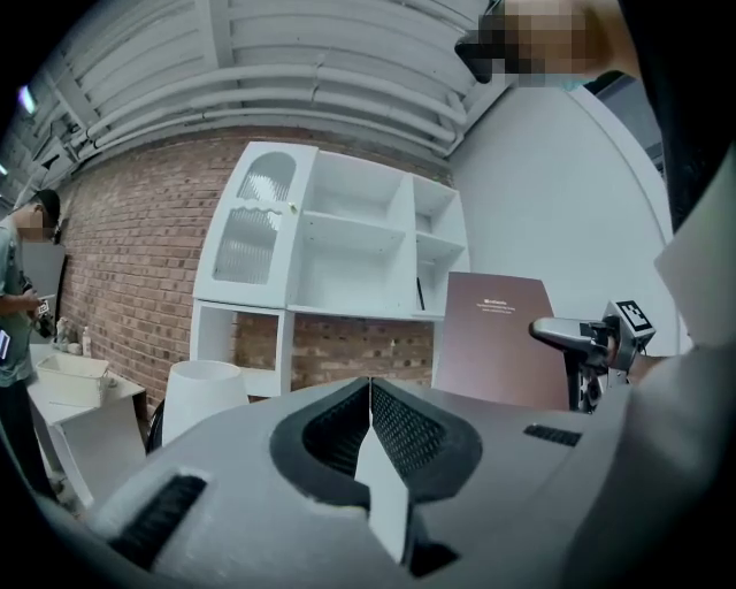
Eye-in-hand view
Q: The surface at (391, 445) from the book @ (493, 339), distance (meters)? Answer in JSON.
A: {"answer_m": 0.194}
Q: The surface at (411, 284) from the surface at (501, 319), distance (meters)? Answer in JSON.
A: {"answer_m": 0.398}
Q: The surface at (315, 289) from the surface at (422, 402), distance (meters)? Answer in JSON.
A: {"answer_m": 0.712}
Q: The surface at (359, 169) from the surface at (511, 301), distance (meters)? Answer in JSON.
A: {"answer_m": 0.766}
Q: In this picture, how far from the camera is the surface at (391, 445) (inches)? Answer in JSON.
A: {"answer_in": 3.2}
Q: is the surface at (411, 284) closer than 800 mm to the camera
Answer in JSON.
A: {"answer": true}
